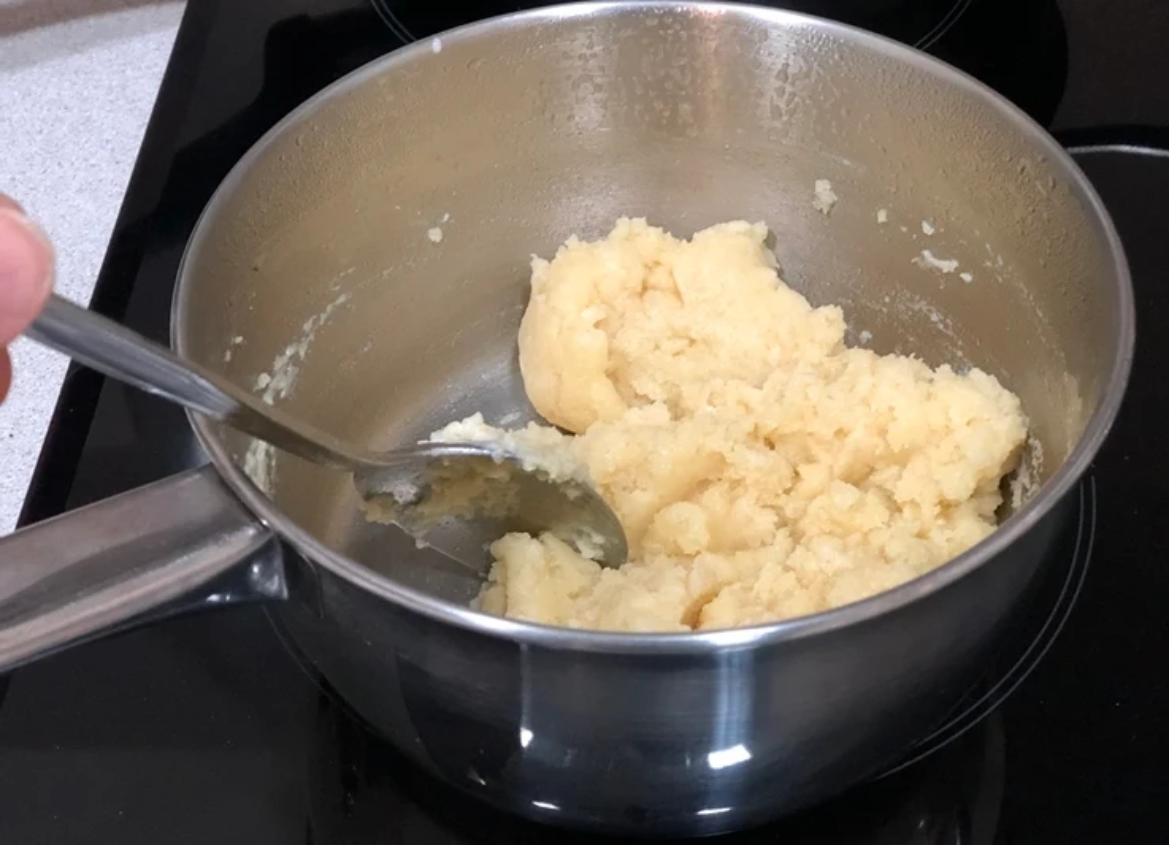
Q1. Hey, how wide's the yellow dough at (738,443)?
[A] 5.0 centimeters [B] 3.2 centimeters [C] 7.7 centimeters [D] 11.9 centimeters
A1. [D] 11.9 centimeters

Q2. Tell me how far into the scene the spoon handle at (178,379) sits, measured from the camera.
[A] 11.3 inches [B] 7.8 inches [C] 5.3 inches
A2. [A] 11.3 inches

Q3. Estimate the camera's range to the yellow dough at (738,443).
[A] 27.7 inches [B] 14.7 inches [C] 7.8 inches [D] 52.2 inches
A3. [B] 14.7 inches

